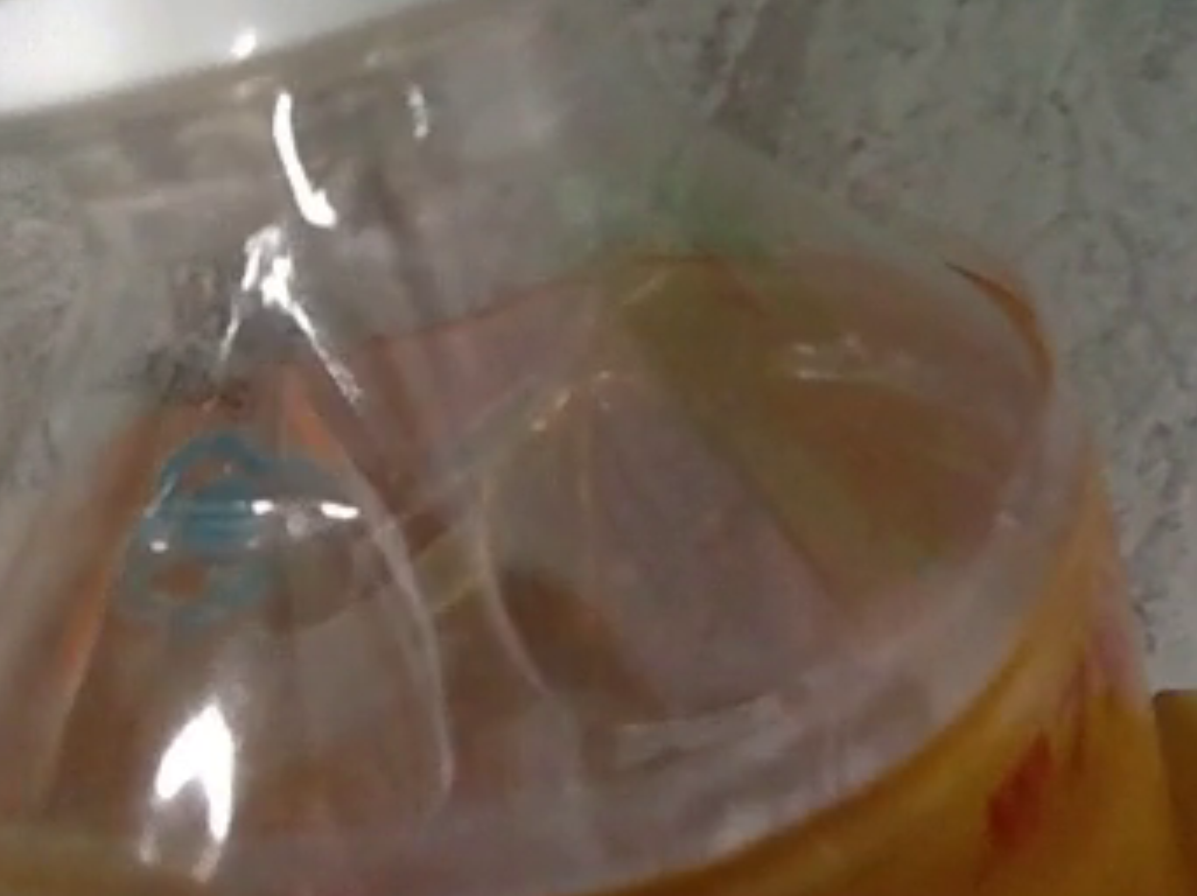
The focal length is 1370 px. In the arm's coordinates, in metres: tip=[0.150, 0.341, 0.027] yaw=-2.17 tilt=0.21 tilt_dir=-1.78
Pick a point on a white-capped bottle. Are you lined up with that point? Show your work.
White-capped bottle: pixel (488, 565)
Going straight down, the gripper lands at: (537, 652)
Error right in the image ≈ -0.007 m
Error up in the image ≈ 0.027 m
Image right, in the arm's axes = (cos(yaw), sin(yaw)) = (cos(-2.17), sin(-2.17)) = (-0.564, -0.826)
Image up, in the arm's axes = (-sin(yaw), cos(yaw)) = (0.826, -0.564)
Move = error right * image right + error up * image up = -0.007 * (-0.564, -0.826) + 0.027 * (0.826, -0.564) = (0.026, -0.009) m
New position = tip + move = (0.150, 0.341) + (0.026, -0.009) = (0.176, 0.332) m
Distance to move = sqrt(0.026^2 + (-0.009)^2) = 0.028 m
Lined up (within 0.02 m)? 0.028 >= 0.02, so no
